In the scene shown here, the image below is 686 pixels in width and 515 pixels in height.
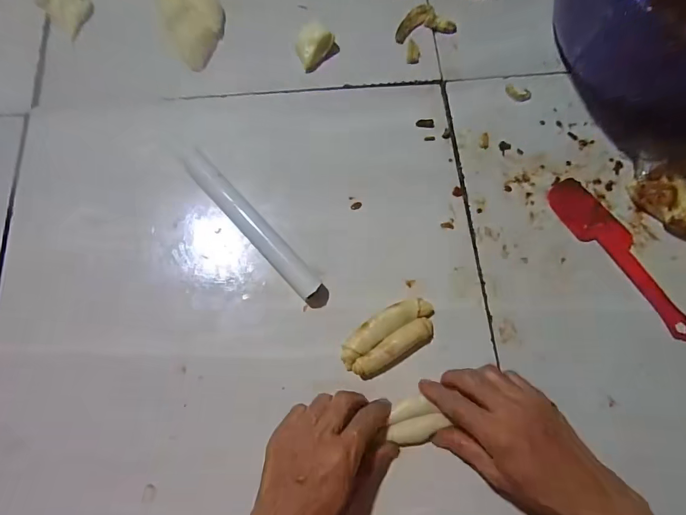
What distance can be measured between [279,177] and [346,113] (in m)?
0.121

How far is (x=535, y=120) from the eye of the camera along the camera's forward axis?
0.463 m

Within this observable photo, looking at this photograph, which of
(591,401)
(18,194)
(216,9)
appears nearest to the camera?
(591,401)

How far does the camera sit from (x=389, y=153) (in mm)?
511

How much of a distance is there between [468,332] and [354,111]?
0.308 m

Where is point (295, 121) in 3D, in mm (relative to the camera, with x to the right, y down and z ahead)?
(-60, -173, 485)

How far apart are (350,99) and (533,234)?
0.277m

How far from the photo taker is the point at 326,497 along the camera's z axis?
11.15 inches

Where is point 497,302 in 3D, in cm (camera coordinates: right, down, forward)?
(16.2, 4.7, 40.1)

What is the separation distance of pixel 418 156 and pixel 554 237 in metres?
0.193

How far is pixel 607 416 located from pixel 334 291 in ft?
1.053

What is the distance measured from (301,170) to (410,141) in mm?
149

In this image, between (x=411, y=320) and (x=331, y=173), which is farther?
(x=331, y=173)

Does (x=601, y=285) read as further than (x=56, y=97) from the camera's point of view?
No

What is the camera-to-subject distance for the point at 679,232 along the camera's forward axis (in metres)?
0.416

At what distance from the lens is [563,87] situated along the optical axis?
0.482 metres

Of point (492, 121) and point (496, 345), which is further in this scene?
point (492, 121)

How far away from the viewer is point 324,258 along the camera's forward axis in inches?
20.13

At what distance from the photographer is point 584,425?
1.221 ft

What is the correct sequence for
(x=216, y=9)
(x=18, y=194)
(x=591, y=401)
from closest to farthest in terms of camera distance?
1. (x=591, y=401)
2. (x=18, y=194)
3. (x=216, y=9)

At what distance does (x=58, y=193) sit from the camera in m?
0.444

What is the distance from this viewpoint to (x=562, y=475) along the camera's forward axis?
0.917 ft

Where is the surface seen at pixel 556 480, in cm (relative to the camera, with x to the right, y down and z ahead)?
(15.6, 16.3, 27.9)
